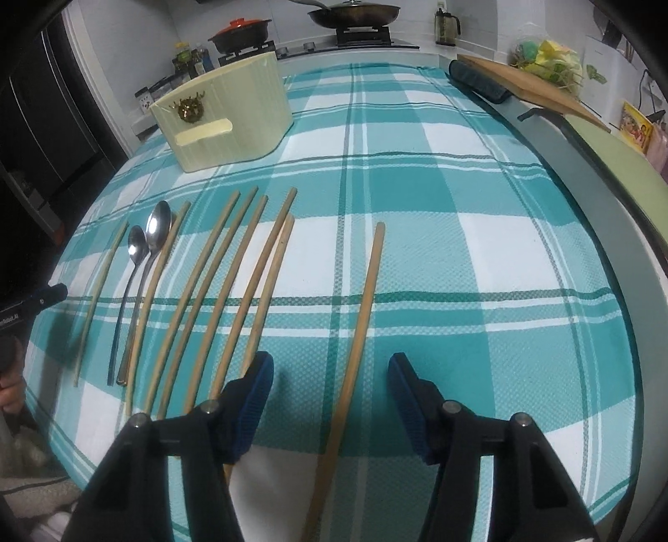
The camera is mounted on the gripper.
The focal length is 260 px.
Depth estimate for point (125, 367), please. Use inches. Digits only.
6.2
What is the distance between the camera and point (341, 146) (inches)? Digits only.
10.2
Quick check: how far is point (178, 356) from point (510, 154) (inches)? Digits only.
15.7
